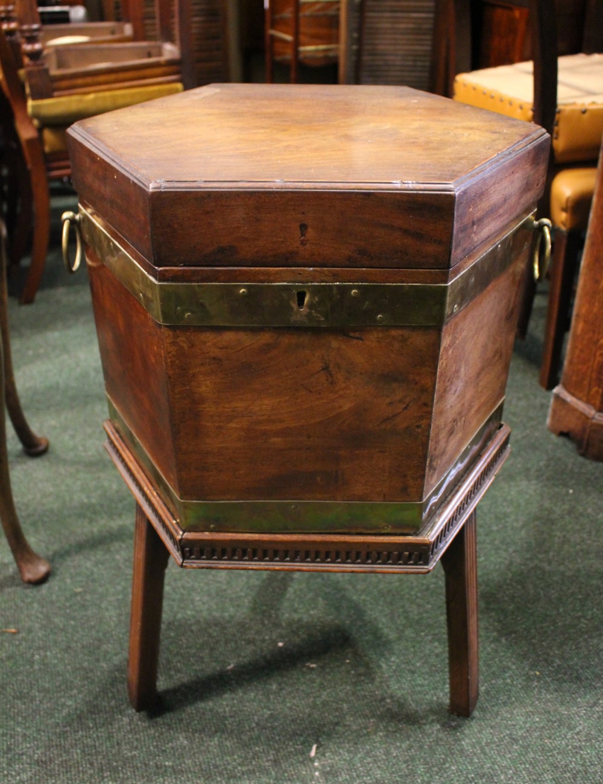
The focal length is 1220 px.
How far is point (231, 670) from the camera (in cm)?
154.8
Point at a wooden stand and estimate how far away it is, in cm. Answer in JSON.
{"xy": [309, 556], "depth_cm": 125.9}
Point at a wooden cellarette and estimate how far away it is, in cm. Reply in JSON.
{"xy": [304, 329], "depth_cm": 115.2}
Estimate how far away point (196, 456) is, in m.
1.216
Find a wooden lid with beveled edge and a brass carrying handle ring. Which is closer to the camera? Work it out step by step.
Wooden lid with beveled edge: at (307, 178), depth ≈ 111.7 cm
Brass carrying handle ring: at (65, 242), depth ≈ 132.5 cm
Depths: 111.7 < 132.5
Answer: wooden lid with beveled edge
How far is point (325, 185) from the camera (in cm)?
110.3
